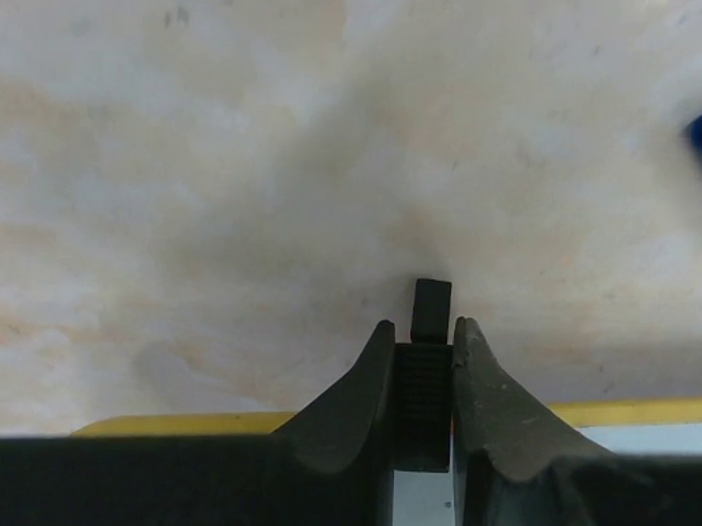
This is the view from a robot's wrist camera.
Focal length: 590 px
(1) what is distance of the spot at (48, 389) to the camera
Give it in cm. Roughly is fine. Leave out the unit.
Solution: 20
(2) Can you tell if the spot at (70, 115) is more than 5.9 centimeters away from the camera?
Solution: yep
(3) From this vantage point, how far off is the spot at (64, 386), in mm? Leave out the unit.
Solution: 201
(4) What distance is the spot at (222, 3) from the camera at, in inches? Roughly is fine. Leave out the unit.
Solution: 4
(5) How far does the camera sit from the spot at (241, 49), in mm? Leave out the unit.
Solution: 109
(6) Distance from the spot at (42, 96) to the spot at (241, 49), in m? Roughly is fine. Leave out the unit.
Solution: 0.04
